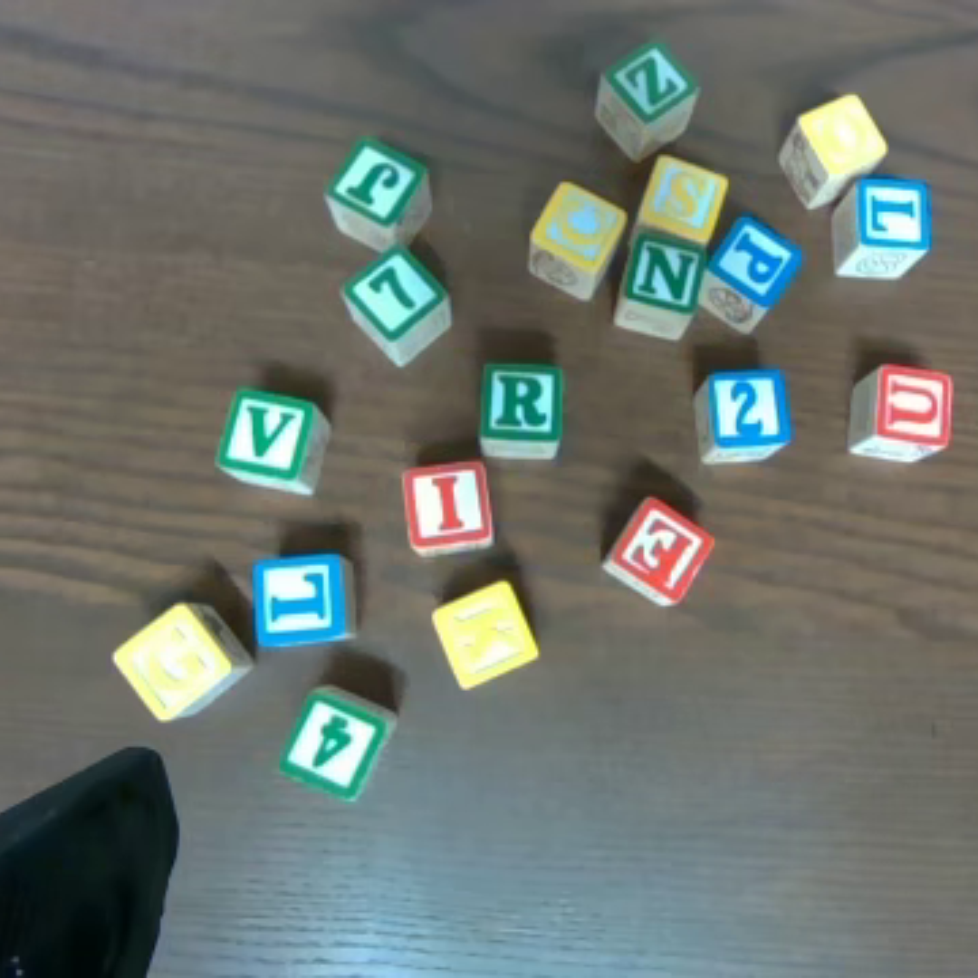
**Suppose the yellow block at 484,628 was accidentally set down in the red-faced block at 658,552's spot. To return it, should it go left or right in this view?**
left

**Measured horizontally, which is nearer the left border of the photo: the yellow block at 484,628 or the red-faced block at 658,552?**
the yellow block

